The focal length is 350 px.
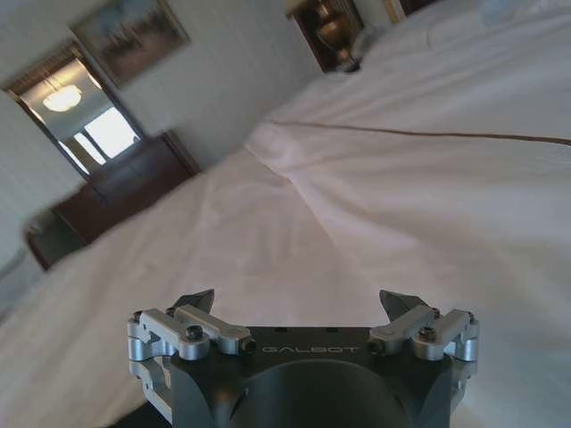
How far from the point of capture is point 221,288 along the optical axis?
21.11 inches

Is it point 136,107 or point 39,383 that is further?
point 136,107

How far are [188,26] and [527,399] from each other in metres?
3.557

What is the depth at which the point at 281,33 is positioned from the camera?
324.5 centimetres

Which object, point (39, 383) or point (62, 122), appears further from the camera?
point (62, 122)

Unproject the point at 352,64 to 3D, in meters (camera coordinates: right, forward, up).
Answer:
(0.390, 1.884, 0.831)

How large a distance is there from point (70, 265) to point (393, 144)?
1.452 metres

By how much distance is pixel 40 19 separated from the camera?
2867 millimetres

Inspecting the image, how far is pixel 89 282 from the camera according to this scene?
97.8 cm

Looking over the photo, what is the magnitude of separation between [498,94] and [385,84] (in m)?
0.307

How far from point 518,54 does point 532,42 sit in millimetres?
30

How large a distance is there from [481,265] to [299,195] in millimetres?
496

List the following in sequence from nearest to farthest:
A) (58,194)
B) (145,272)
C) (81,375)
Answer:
(81,375), (145,272), (58,194)

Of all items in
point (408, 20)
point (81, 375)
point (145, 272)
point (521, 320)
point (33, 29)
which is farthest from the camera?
point (33, 29)

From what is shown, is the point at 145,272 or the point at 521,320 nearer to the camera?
the point at 521,320

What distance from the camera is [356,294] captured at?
347 millimetres

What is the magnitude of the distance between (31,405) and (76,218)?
109.91 inches

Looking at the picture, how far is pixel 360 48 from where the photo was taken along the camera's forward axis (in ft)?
6.196

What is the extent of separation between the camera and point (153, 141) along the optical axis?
9.508 ft

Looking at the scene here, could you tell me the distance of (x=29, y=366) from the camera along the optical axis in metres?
0.691

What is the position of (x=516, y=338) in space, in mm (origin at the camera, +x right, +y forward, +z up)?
(124, 183, -64)

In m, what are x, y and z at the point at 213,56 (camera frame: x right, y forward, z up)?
(-0.618, 3.202, 1.487)

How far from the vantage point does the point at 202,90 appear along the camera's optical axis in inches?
128.88
